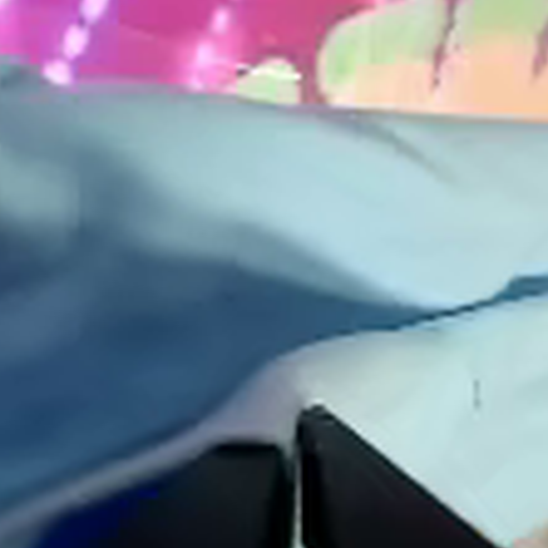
distance point (x=219, y=91) to point (x=12, y=7) (centimetres): 7.0
point (x=12, y=7) depth (centimetres): 24.2
true distance point (x=155, y=76) to point (x=239, y=22) (centimetres): 2.9
point (x=125, y=17) depth estimate (centimetres): 26.6
point (x=219, y=91) camera distance (centimetres): 29.9
